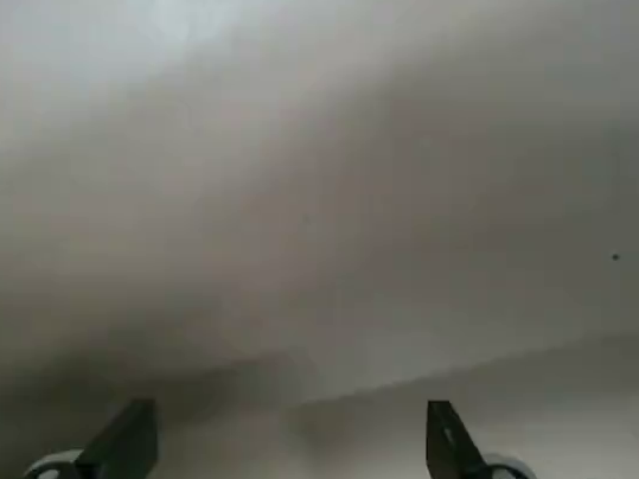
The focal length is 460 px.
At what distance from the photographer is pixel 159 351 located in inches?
12.56

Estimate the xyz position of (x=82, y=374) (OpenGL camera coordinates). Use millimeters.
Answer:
(-178, -101, -338)

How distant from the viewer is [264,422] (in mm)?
335

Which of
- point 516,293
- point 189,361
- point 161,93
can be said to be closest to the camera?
point 161,93

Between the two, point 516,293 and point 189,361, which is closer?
point 516,293

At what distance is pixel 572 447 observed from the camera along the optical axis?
12.12 inches

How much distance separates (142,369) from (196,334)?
56 mm

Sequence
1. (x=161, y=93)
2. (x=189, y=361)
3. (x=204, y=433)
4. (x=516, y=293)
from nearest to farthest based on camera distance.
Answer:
1. (x=161, y=93)
2. (x=516, y=293)
3. (x=189, y=361)
4. (x=204, y=433)

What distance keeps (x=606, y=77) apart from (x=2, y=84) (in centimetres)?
31.0

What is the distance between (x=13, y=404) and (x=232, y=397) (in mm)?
188

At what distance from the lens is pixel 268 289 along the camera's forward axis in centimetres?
28.7

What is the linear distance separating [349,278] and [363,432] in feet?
0.417

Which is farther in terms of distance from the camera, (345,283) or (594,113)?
(345,283)

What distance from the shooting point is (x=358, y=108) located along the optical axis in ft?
0.772

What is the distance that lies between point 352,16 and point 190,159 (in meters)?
0.113

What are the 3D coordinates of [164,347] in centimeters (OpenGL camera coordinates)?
(-10.8, -7.6, -31.7)

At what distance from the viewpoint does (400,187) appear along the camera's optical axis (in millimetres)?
249

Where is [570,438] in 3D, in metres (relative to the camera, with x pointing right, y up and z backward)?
(0.171, -0.135, -0.305)

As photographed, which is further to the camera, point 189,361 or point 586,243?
point 189,361

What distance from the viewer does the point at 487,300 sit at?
0.887 ft

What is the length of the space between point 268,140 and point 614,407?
274mm

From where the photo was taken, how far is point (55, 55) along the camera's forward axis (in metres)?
0.244

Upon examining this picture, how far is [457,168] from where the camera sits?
0.241 m
